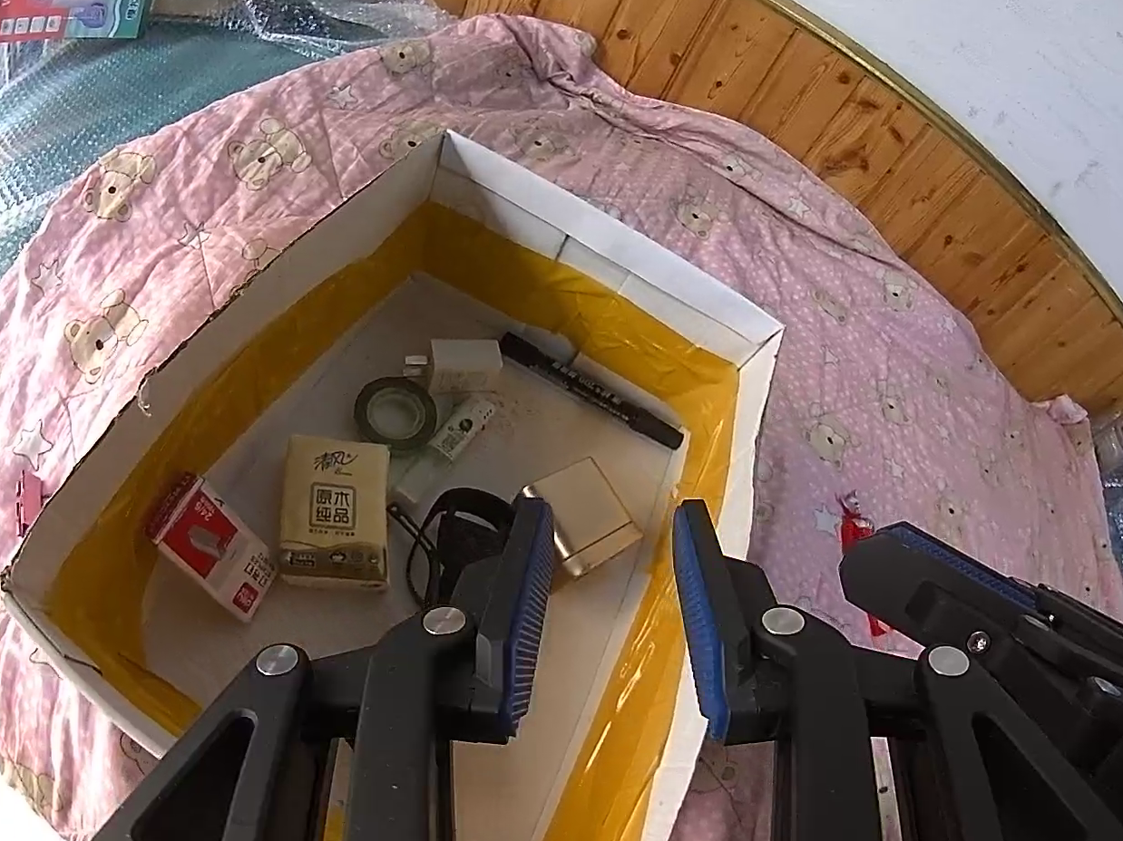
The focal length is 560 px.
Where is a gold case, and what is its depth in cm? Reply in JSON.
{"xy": [584, 518], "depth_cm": 26.9}
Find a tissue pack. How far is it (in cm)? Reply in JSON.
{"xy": [336, 514], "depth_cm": 23.8}
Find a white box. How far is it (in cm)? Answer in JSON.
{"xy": [611, 251], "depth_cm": 30.2}
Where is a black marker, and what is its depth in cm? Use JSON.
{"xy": [593, 391], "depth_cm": 36.4}
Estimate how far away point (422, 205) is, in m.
0.311
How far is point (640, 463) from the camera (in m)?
0.361
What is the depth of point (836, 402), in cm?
48.6
